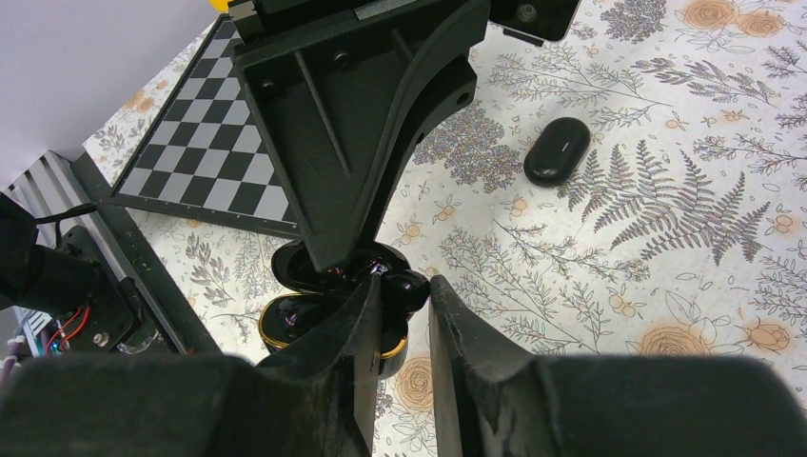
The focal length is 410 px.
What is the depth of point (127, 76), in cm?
63.6
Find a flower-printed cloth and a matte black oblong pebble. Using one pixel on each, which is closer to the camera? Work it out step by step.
Flower-printed cloth: at (639, 261), depth: about 29.8 cm
Matte black oblong pebble: at (559, 149), depth: about 33.1 cm
Compare the depths: 29.8 < 33.1
Closer: flower-printed cloth
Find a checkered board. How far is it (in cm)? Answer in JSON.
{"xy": [200, 176], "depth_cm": 45.5}
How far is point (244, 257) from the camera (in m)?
0.414
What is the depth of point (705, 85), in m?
0.340
